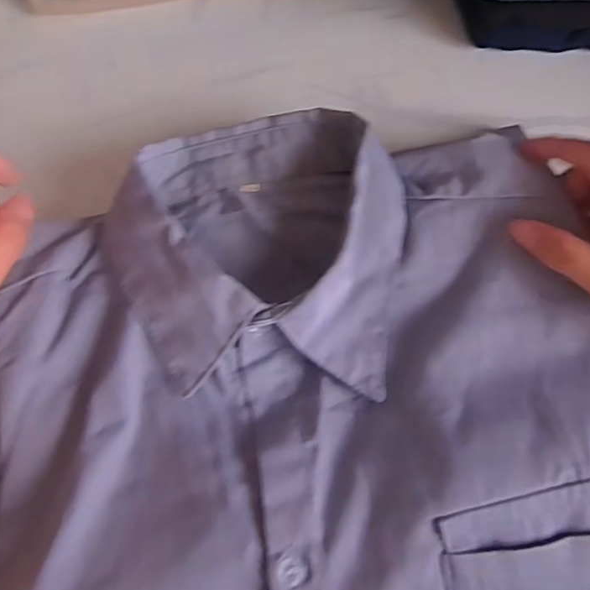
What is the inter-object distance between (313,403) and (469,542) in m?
0.087

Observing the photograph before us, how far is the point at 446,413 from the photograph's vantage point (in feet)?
0.879

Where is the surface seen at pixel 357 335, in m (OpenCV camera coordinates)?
(0.032, 0.018, 0.287)

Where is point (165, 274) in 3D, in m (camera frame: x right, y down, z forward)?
(-0.063, -0.012, 0.261)

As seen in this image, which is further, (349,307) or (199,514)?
(349,307)

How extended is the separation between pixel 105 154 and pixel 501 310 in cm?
26.3

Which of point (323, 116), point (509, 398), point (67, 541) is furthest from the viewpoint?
point (323, 116)

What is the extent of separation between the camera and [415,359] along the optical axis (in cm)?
28.3

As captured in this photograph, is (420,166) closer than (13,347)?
No

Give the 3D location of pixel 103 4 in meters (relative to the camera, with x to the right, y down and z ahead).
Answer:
(-0.138, -0.210, 0.362)

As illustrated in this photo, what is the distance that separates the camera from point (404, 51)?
36.2cm

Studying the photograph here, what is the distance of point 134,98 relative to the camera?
366 millimetres

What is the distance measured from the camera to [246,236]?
29.8 centimetres

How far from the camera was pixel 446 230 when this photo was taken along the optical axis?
0.293m

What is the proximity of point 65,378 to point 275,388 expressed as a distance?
10.6 cm

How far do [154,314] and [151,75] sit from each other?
195mm

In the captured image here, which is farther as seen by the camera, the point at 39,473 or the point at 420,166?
the point at 420,166

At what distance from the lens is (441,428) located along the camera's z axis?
0.264 meters

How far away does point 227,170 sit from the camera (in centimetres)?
30.8

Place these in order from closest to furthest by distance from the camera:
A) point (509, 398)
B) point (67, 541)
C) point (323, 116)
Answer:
1. point (67, 541)
2. point (509, 398)
3. point (323, 116)

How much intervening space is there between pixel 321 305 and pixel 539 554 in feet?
0.457

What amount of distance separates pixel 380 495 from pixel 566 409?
97mm

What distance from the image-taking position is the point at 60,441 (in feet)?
0.885
